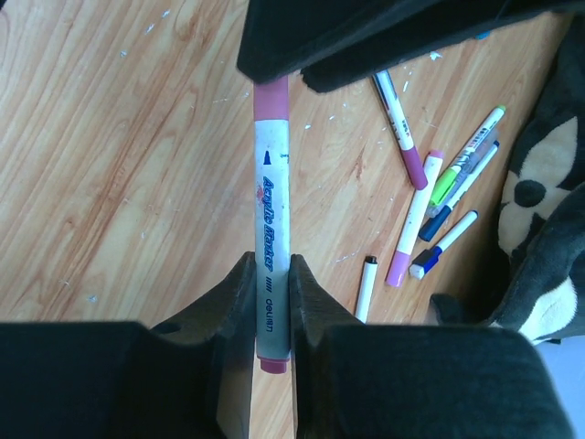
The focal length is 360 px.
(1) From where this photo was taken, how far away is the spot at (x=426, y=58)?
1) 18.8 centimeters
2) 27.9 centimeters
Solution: 2)
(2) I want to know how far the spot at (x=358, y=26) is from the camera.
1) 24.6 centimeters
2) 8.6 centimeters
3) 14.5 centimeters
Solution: 2)
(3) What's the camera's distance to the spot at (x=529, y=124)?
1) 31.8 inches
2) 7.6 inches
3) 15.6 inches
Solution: 3)
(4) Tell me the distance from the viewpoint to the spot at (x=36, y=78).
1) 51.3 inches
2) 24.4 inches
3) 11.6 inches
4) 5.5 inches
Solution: 4)
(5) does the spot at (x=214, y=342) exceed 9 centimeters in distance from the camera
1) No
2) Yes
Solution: 1)
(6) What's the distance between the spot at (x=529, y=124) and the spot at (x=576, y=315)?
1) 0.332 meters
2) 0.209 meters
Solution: 2)
